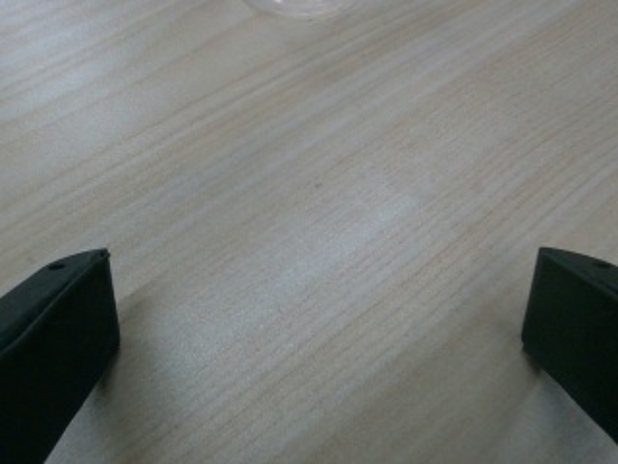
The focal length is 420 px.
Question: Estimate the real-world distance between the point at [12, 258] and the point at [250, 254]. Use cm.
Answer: approximately 6.2 centimeters

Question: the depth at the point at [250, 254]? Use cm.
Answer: approximately 11.1 centimeters

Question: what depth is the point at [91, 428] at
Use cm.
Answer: approximately 9.1 centimeters

